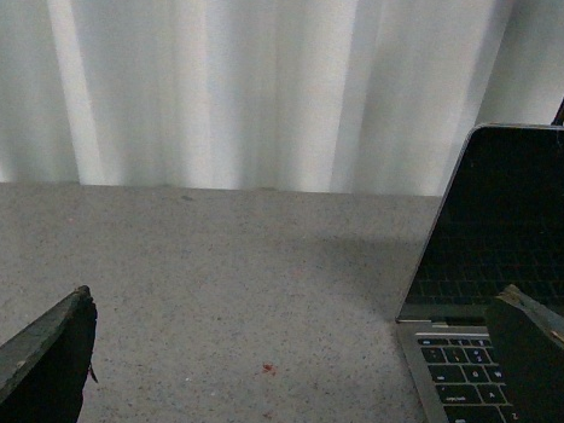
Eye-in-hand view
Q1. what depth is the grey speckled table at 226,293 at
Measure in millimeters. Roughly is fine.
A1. 469 millimetres

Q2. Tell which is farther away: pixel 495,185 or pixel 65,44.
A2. Pixel 65,44

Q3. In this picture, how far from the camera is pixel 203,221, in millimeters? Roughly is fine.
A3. 569 millimetres

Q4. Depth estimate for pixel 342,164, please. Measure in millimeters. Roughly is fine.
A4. 629 millimetres

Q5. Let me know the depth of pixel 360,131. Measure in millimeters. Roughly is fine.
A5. 616 millimetres

